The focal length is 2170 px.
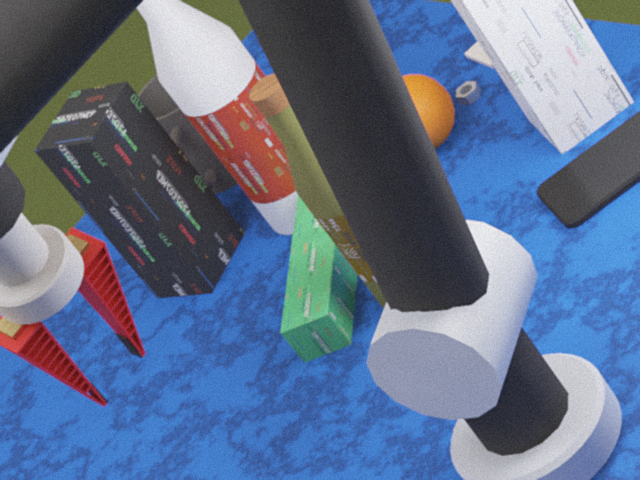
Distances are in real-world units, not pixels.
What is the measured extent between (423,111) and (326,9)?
60.1cm

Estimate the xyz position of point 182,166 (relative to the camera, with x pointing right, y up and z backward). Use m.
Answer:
(-0.122, 0.065, -1.921)

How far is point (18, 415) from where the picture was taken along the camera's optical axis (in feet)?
6.45

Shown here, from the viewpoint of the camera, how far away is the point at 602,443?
1509 mm

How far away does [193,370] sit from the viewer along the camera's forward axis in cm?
186.9

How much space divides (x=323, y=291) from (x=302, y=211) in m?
0.12

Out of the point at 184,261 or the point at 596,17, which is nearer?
the point at 184,261

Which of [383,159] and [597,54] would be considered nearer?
[383,159]

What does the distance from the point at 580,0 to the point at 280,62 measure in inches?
79.45

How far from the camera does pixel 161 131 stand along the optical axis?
190.4 centimetres

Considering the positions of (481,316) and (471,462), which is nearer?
(481,316)

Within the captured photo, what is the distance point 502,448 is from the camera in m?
1.52

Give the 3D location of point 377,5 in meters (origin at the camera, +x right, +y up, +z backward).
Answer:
(0.057, 0.232, -2.146)

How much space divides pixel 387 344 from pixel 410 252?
80 millimetres

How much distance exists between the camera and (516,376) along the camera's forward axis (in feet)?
4.87

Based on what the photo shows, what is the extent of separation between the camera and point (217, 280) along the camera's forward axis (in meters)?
1.94

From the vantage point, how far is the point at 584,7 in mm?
3242
